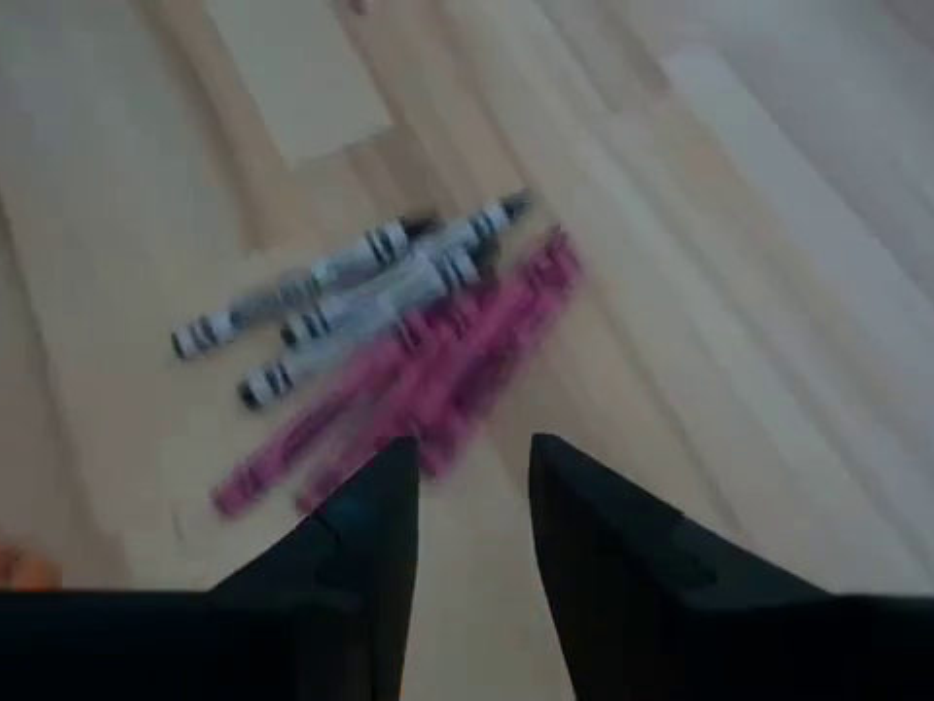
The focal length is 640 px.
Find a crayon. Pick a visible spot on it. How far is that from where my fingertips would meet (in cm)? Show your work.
Where the fingertips would meet: at (474, 460), depth ≈ 10.9 cm
Crayon: at (341, 271), depth ≈ 19.9 cm
Ahead = object depth - fingertip depth = 19.9 - 10.9 = 9.0 cm
Right of the fingertips ≈ -3.3 cm
Down from the fingertips ≈ -4.4 cm
Total distance = sqrt(ahead^2 + right^2 + down^2) = sqrt(9.0^2 + (-3.3)^2 + (-4.4)^2) = 10.5 cm
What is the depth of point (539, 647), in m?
0.165
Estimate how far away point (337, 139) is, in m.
0.221
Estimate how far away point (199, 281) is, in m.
0.203
